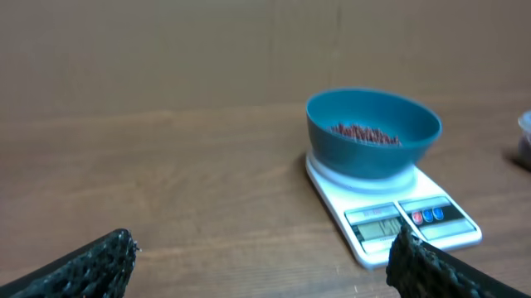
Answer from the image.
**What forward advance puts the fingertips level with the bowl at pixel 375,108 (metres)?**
0.333 m

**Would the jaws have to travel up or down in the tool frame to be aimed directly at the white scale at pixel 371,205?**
down

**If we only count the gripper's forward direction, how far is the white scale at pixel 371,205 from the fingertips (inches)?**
7.2 in

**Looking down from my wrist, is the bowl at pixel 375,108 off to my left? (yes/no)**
no

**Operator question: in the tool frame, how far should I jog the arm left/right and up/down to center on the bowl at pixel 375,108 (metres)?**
0.168 m to the right, 0.054 m down

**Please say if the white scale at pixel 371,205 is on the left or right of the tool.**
right

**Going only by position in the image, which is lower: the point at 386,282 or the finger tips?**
the point at 386,282

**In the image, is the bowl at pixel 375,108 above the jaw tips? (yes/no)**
yes

